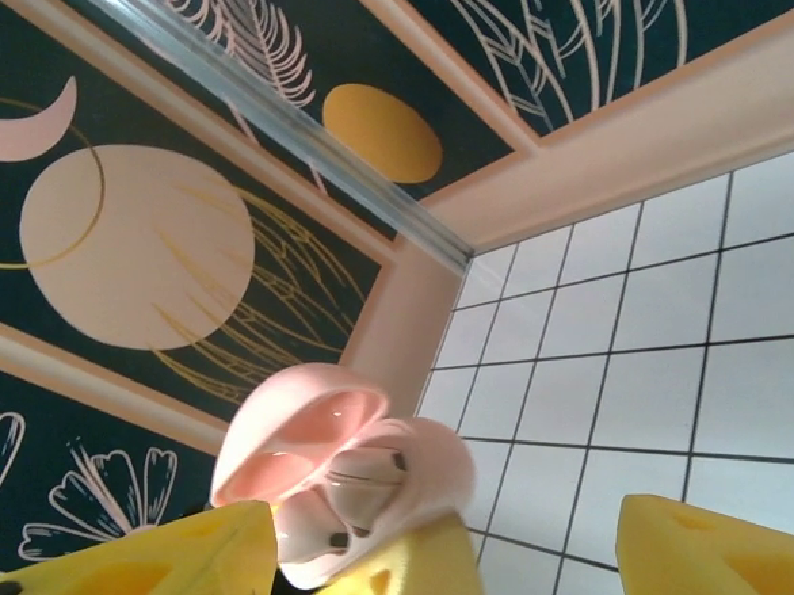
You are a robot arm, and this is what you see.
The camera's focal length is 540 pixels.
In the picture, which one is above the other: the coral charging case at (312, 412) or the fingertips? In the picture, the coral charging case at (312, 412) is above the fingertips.
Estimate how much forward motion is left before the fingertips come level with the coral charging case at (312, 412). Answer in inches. 0.8 inches more.
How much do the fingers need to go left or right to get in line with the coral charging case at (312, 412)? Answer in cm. 2.6 centimeters to the left or so.
